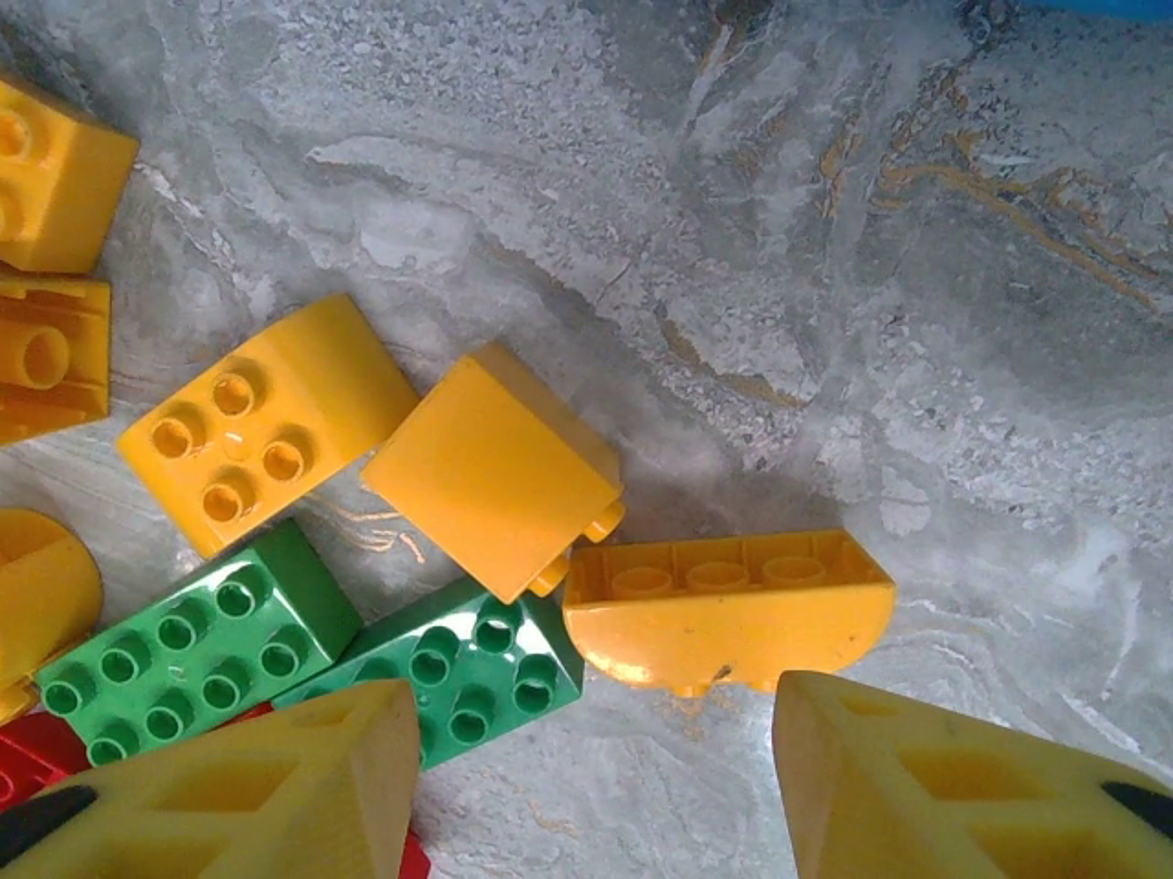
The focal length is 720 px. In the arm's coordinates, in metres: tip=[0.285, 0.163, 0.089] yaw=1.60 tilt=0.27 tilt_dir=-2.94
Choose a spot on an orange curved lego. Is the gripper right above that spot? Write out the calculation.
Orange curved lego: pixel (728, 607)
Spot straight below the gripper: (606, 573)
Error right in the picture ≈ 0.023 m
Error up in the picture ≈ -0.004 m
Picture right, in the arm's axes = (cos(yaw), sin(yaw)) = (cos(1.60), sin(1.60)) = (-0.029, 1.000)
Picture up, in the arm's axes = (-sin(yaw), cos(yaw)) = (-1.000, -0.029)
Move = error right × picture right + error up × picture up = 0.023 × (-0.029, 1.000) + (-0.004) × (-1.000, -0.029) = (0.003, 0.023) m
New position = tip + move = (0.285, 0.163) + (0.003, 0.023) = (0.288, 0.186) m
Distance to move = √(0.003² + 0.023²) = 0.023 m
Lined up (within 0.02 m)? 0.023 ≥ 0.02, so no
